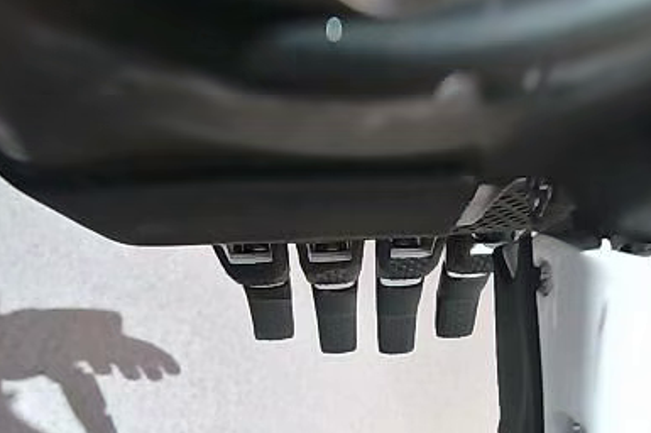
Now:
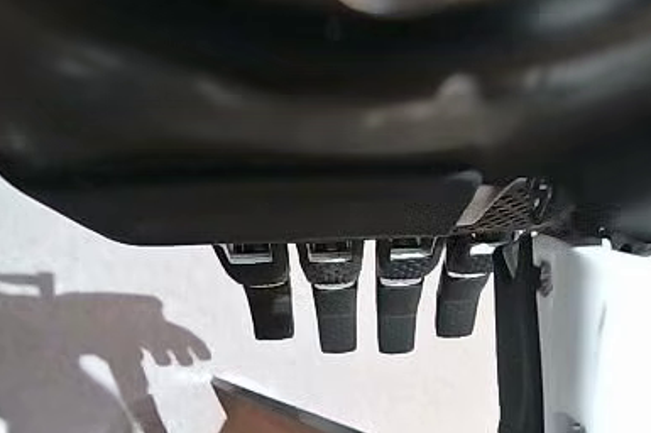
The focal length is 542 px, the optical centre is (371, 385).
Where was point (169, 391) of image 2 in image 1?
out of view
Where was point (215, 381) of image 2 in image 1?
out of view
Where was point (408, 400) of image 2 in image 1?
out of view
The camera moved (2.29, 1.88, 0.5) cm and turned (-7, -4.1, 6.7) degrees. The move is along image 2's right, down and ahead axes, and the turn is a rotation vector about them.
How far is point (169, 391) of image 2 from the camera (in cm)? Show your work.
In image 1: out of view, so can't triangulate
Estimated depth ≈ 48.9 cm
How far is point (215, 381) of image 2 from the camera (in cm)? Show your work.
In image 1: out of view, so can't triangulate
Estimated depth ≈ 50.6 cm
